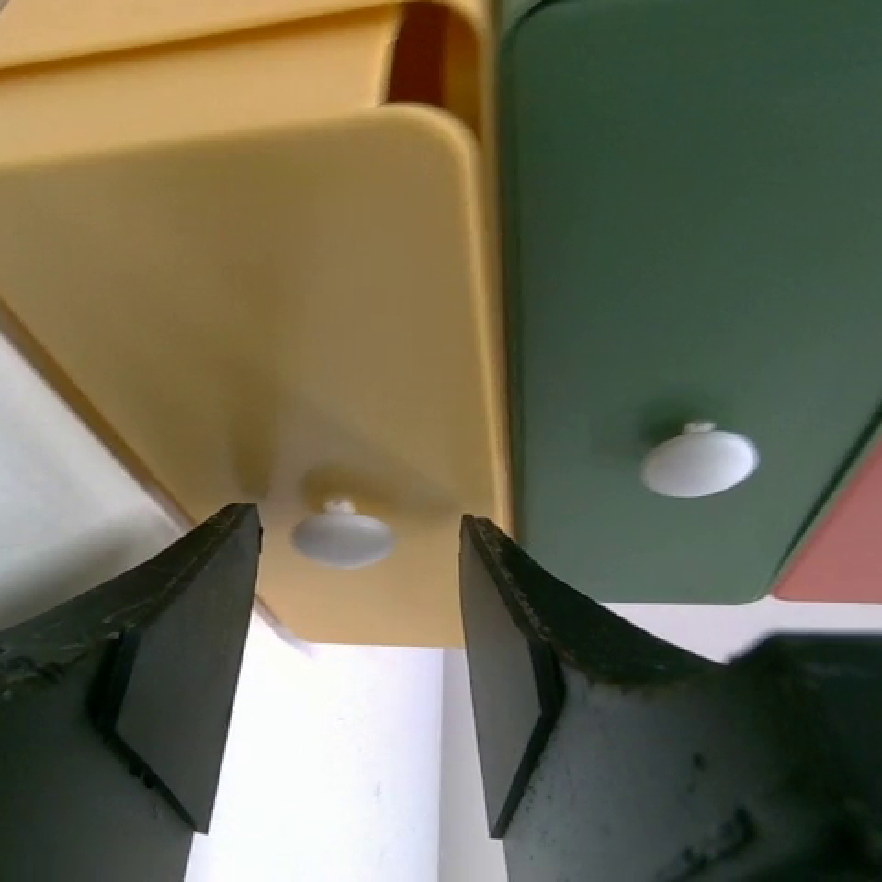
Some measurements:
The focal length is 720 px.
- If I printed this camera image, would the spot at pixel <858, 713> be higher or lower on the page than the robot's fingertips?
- lower
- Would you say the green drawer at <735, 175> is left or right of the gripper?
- right
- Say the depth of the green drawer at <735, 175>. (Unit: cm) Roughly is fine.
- 9 centimeters
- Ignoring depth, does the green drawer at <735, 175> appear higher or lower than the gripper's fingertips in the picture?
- higher
